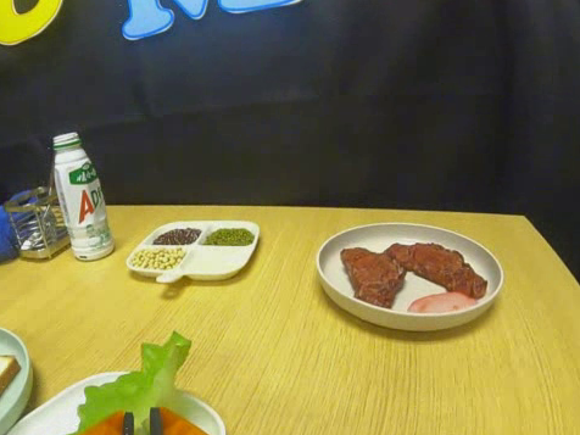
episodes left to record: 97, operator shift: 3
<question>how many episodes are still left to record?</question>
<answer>97 episodes</answer>
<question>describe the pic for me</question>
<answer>A light wood table against a black backdrop, with a white bottle, a divided dish of beans, a plate of brown meat-like pieces, and a green leaf near orange and black gripper tips.</answer>
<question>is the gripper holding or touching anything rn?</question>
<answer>Can't tell for sure; the orange and black tips are right by the green leaf at the bottom, but a grip isn't clear.</answer>
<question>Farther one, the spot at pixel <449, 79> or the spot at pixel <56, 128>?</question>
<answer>The spot at pixel <56, 128></answer>
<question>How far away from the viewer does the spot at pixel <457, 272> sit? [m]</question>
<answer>0.404 m</answer>
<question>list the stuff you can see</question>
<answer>bottle, divided dish of beans, plate of meat, lettuce, bread, wire basket, table, dark backdrop</answer>
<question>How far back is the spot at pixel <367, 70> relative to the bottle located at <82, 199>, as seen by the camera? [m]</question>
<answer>0.109 m</answer>
